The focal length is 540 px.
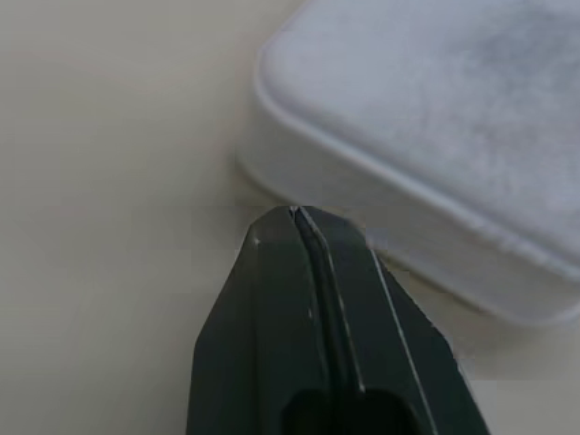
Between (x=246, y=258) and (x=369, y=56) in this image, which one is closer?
(x=246, y=258)

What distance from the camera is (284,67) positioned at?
0.10m

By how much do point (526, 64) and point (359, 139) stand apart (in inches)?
1.89

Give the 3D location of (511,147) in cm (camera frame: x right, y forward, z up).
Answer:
(4.1, 10.5, 1.3)

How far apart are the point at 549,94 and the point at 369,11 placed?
4.1 cm

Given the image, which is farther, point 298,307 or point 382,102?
point 382,102

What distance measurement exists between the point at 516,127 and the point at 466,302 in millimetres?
37

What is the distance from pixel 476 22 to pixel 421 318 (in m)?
0.08

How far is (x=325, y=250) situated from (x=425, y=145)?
3.8 centimetres

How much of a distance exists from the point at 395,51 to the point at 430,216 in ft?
0.12

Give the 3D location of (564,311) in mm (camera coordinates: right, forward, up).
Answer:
(52, 109, -18)

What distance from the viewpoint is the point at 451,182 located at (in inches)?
3.76

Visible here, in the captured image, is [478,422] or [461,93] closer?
[478,422]

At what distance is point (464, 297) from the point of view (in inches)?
4.49

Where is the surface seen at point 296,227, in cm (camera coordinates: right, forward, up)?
(0.1, 7.9, -0.1)

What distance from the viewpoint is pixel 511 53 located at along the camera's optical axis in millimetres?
120

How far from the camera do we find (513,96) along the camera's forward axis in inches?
4.42

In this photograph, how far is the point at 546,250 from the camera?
0.315 feet

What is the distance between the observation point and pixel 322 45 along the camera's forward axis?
10.6 centimetres

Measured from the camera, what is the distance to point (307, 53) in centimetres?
10.4

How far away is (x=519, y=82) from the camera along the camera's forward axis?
0.12 meters
